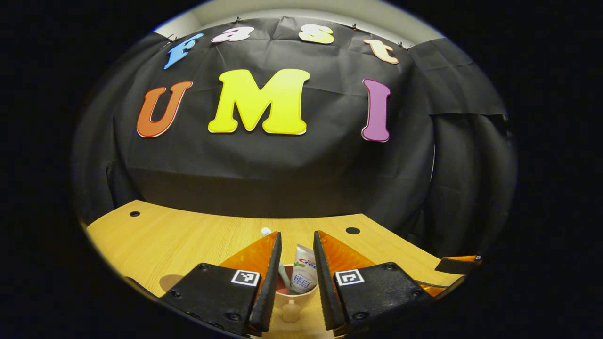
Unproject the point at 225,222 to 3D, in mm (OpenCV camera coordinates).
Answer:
(-239, 184, 426)

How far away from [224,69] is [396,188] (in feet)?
3.004

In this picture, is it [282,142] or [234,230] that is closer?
[234,230]

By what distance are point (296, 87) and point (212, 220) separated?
23.46 inches

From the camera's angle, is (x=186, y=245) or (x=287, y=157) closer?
(x=186, y=245)

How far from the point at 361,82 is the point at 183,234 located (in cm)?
87.0

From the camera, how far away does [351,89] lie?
48.3cm

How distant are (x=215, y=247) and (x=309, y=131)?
1.595 ft

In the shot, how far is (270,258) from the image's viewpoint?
88mm

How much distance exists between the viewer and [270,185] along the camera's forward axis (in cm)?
48.8

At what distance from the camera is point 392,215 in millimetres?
587

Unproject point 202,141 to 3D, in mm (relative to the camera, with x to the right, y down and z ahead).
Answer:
(-326, -118, 422)

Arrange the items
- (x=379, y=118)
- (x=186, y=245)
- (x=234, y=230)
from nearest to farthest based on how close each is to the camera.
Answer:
(x=186, y=245) < (x=234, y=230) < (x=379, y=118)

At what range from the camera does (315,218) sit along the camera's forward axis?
0.527m

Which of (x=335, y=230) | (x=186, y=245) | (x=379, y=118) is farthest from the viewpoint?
(x=379, y=118)

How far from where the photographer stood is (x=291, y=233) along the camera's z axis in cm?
41.6

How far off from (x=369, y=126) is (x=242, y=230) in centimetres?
59.7

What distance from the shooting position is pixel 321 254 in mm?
92

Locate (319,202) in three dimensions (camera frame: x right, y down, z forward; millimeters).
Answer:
(75, 121, 532)

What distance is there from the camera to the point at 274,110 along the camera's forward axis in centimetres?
45.5

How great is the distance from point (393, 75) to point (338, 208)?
2.528 ft

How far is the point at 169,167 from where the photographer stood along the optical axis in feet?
1.298
